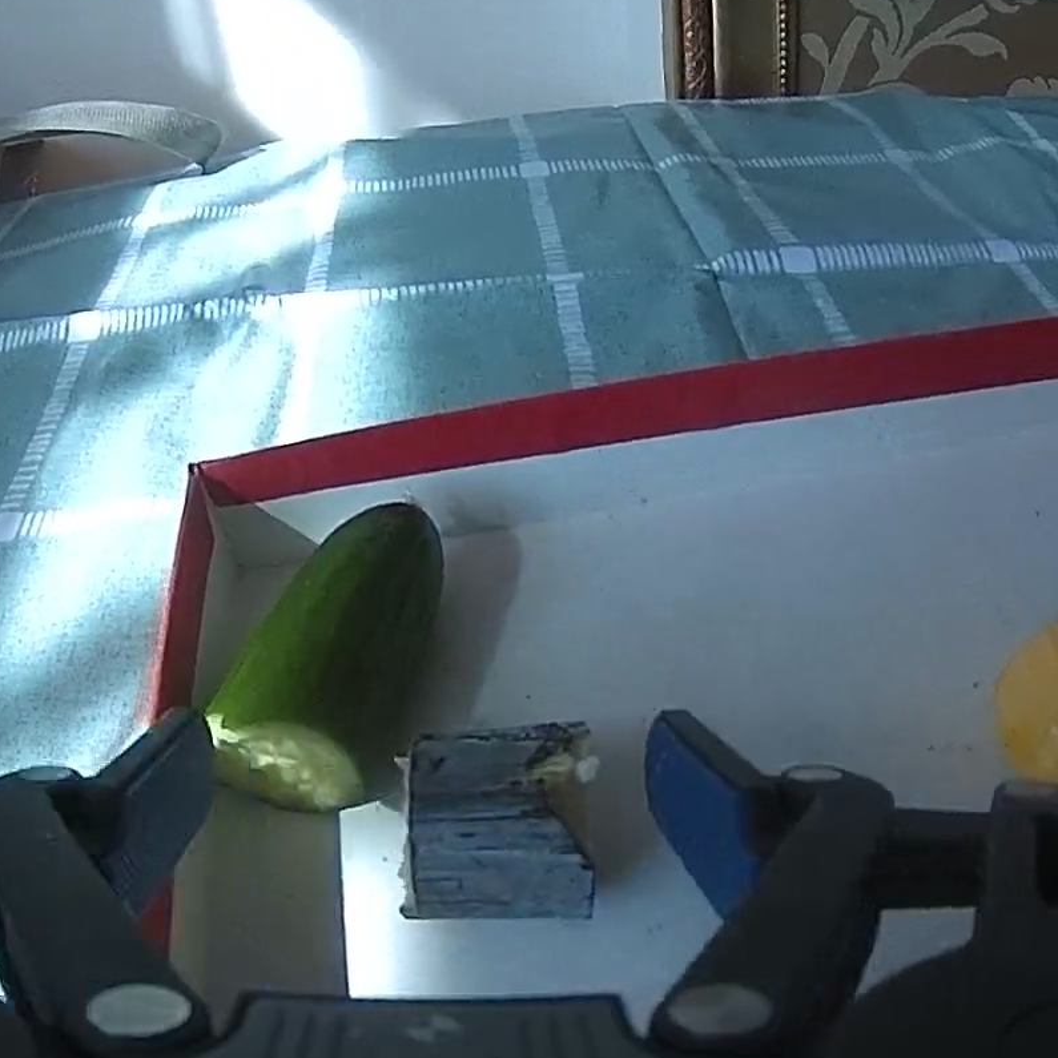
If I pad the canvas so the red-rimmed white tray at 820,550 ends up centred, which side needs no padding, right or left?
left
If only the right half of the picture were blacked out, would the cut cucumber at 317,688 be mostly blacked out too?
no
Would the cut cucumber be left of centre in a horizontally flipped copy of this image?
no
